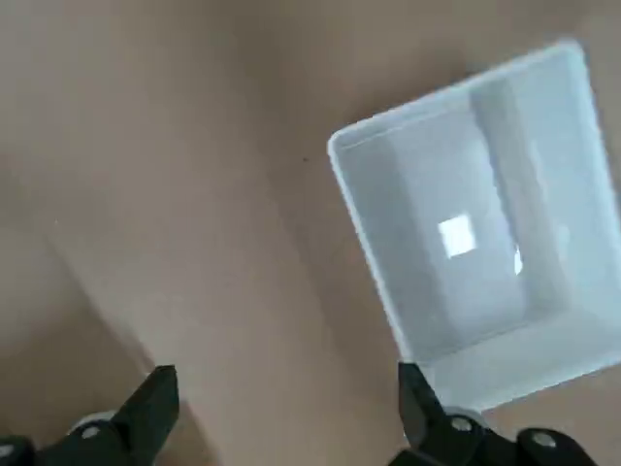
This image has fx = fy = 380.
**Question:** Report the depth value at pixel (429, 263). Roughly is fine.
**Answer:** 463 mm

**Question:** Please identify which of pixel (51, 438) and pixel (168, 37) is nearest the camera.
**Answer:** pixel (168, 37)

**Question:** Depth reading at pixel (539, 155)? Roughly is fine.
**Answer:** 422 mm

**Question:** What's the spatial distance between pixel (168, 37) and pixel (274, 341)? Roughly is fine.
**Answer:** 374 mm

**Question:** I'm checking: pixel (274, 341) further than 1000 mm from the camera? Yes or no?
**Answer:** no

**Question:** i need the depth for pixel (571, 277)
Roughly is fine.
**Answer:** 453 mm

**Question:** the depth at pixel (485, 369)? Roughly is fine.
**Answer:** 434 mm

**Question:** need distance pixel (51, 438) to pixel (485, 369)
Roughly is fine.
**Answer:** 559 mm

